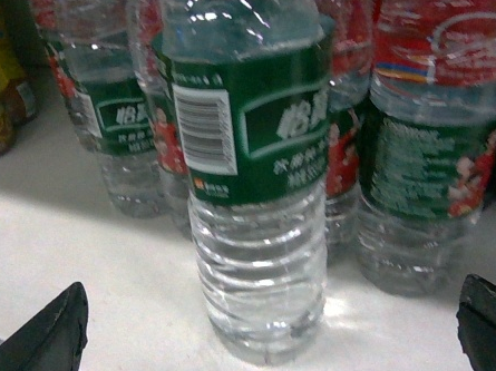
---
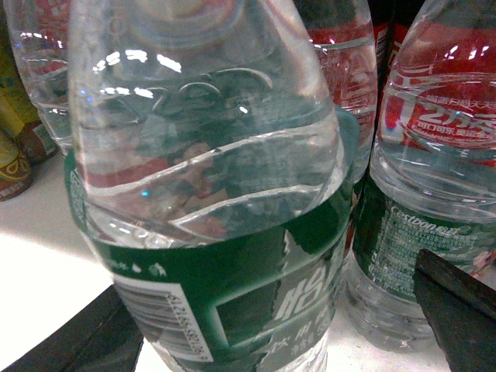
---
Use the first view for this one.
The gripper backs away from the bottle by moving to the left.
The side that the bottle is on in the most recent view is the right.
